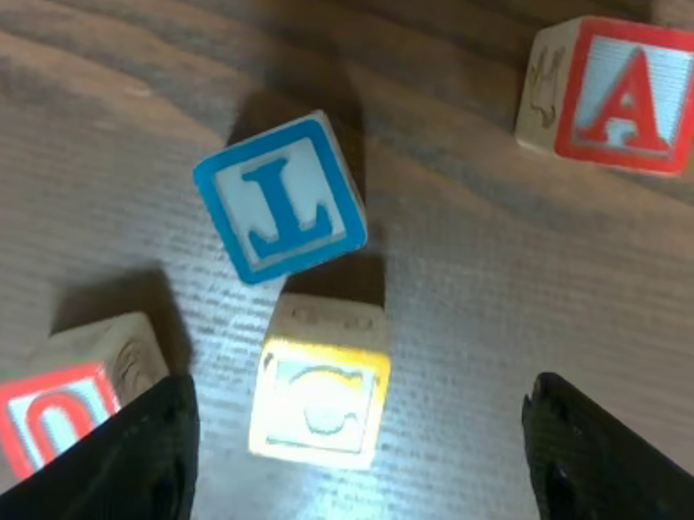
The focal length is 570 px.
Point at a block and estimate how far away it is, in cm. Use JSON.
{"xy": [621, 72], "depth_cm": 11.8}
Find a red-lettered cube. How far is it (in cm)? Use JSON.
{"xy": [97, 364], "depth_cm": 13.0}
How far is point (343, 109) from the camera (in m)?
0.149
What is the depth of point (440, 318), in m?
0.161
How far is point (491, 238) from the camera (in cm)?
15.6
